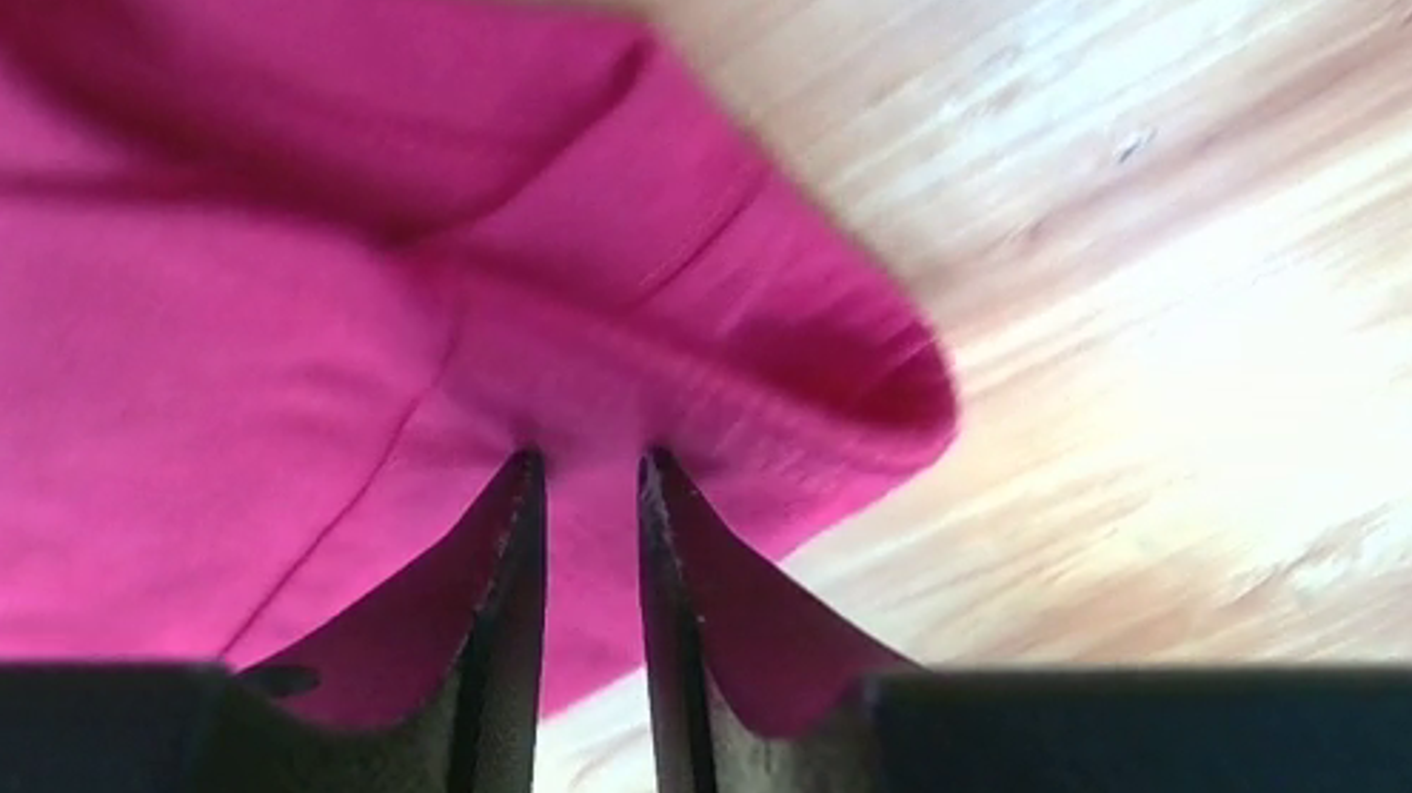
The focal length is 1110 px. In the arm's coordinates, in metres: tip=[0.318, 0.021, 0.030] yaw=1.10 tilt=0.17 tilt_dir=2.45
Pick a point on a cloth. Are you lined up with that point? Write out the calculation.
Cloth: pixel (152, 249)
Spot straight below the gripper: (590, 436)
Gap right in the picture ≈ -0.053 m
Gap up in the picture ≈ 0.034 m
Picture right, in the arm's axes = (cos(yaw), sin(yaw)) = (cos(1.10), sin(1.10)) = (0.454, 0.891)
Picture up, in the arm's axes = (-sin(yaw), cos(yaw)) = (-0.891, 0.454)
Move = gap right × picture right + gap up × picture up = -0.053 × (0.454, 0.891) + 0.034 × (-0.891, 0.454) = (-0.054, -0.032) m
New position = tip + move = (0.318, 0.021) + (-0.054, -0.032) = (0.264, -0.011) m
Length of the move = √((-0.054)² + (-0.032)²) = 0.063 m
Lined up (within 0.02 m)? 0.063 ≥ 0.02, so no
